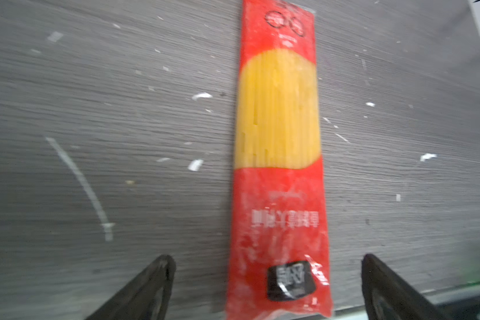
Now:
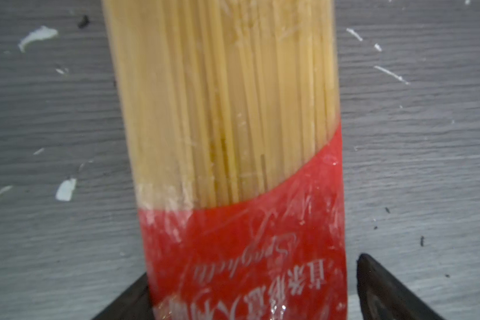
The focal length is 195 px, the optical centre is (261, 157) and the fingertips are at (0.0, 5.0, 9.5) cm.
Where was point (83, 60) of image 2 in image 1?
[219, 108]
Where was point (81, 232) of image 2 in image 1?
[197, 190]
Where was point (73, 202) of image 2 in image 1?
[197, 172]
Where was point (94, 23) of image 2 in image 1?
[226, 95]
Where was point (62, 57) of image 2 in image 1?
[210, 105]
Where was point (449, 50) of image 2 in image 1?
[362, 132]
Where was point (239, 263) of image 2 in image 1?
[286, 194]
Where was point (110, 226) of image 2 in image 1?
[214, 189]
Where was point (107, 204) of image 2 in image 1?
[215, 176]
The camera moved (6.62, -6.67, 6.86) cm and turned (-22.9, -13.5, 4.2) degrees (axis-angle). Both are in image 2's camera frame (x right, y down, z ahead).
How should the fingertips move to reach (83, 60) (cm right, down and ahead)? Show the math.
In image 1: (219, 108)
Lens distortion: small
Corrected for the turn = (219, 108) rotated by (22.9, 13.5, -4.2) degrees = (255, 15)
Parallax in x = 255 - 83 = 172 px
Pixels from centre = 255 - 261 = -6 px
Depth = (focal length * move right - pixels from centre * move ahead) / parallax = (195 * 6.62 - (-6) * 6.86) / 172 = (1290.9 - (-41.16)) / 172 = 1332.06 / 172 = 7.7 cm
Right of the camera ≈ -7.1 cm
Down from the camera ≈ -3.6 cm
From the fingertips = (right, down, depth) - fingertips = (-7.1, -3.6, 7.7) - (0.0, 5.0, 9.5) = (-7.1, -8.6, -1.8) cm
Between the fingers? no
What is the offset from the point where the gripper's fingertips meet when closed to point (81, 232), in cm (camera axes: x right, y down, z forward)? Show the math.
In image 1: (197, 190)
Lens distortion: small
Corrected for the turn = (197, 190) rotated by (22.9, 13.5, -4.2) degrees = (245, 114)
Parallax in x = 245 - 81 = 164 px
Pixels from centre = 245 - 261 = -16 px
Depth = (focal length * move right - pixels from centre * move ahead) / parallax = (195 * 6.62 - (-16) * 6.86) / 164 = (1290.9 - (-109.76)) / 164 = 1400.66 / 164 = 8.5 cm
Right of the camera ≈ -8.0 cm
Down from the camera ≈ 3.1 cm
From the fingertips = (right, down, depth) - fingertips = (-8.0, 3.1, 8.5) - (0.0, 5.0, 9.5) = (-8.0, -1.9, -1.0) cm
Between the fingers? no
